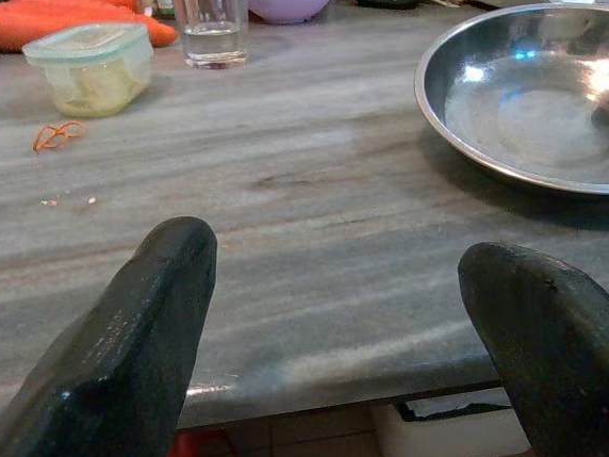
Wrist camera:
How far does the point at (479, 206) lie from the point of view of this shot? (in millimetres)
198 millimetres
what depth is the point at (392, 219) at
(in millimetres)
192 millimetres
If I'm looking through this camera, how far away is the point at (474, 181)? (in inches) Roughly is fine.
8 inches
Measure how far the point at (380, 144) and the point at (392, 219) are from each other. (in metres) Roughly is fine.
0.07 metres
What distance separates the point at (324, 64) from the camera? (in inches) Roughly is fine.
15 inches
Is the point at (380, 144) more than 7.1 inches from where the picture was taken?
yes
